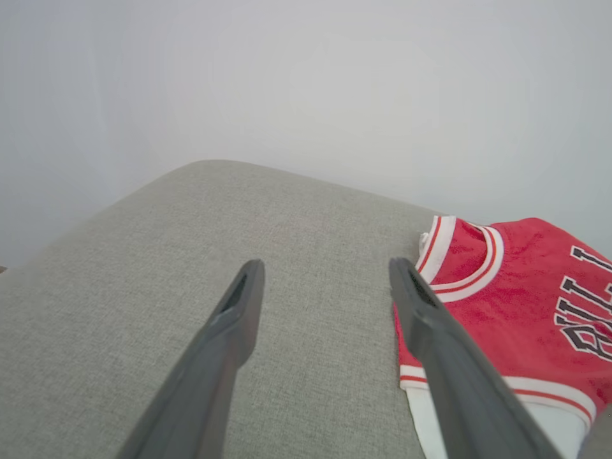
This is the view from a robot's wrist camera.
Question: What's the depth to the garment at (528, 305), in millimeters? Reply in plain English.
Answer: The garment at (528, 305) has a depth from the camera of 262 mm.

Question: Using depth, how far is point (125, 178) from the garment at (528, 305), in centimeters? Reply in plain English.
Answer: The direct distance between point (125, 178) and the garment at (528, 305) works out to 82 cm.

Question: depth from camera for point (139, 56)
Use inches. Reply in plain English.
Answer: The camera sees point (139, 56) at a depth of 24 in.

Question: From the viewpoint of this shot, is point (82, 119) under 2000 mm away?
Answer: yes

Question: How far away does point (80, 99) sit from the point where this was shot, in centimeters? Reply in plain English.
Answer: Point (80, 99) has a depth from the camera of 67 cm.

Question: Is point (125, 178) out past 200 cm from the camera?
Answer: no

